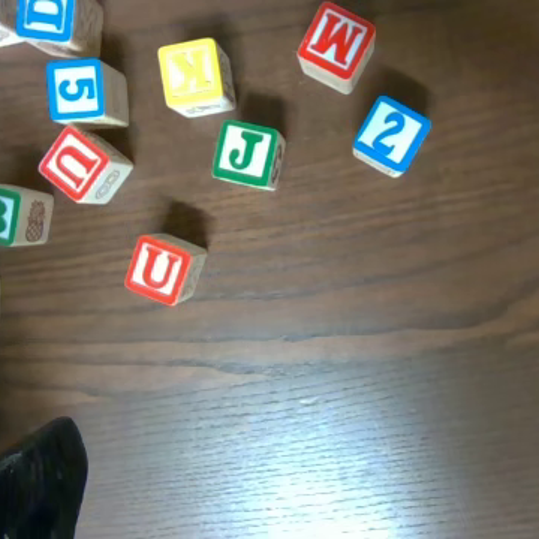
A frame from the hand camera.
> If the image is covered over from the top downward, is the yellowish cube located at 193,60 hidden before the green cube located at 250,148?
yes
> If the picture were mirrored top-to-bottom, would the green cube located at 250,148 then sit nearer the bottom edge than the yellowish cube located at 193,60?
no
